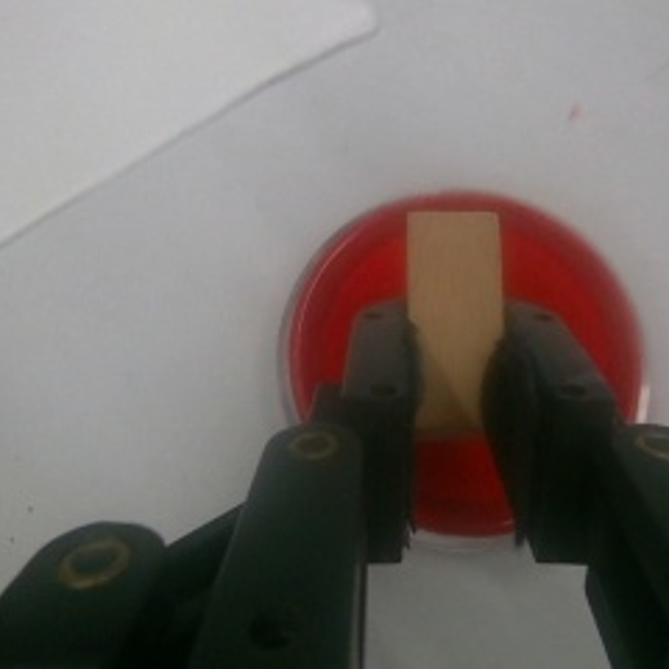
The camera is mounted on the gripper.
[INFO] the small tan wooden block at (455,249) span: 3.4cm
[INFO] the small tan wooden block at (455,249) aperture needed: 1.4cm
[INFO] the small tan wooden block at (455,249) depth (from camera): 9.6cm
